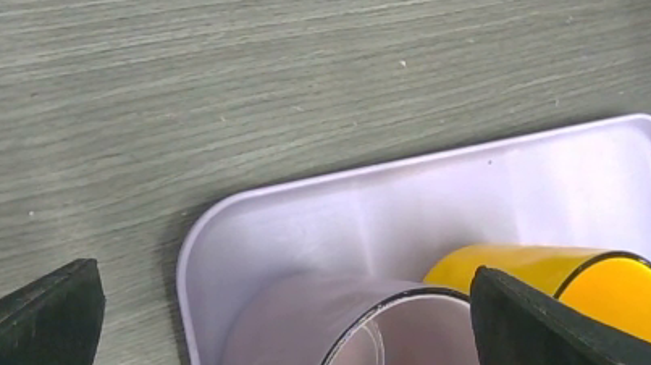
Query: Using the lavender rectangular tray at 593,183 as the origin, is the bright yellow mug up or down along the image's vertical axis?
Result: Down
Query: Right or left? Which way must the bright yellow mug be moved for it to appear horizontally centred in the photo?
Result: Left
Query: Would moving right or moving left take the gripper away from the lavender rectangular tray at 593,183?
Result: Left
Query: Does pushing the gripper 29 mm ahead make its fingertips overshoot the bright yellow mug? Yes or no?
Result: No
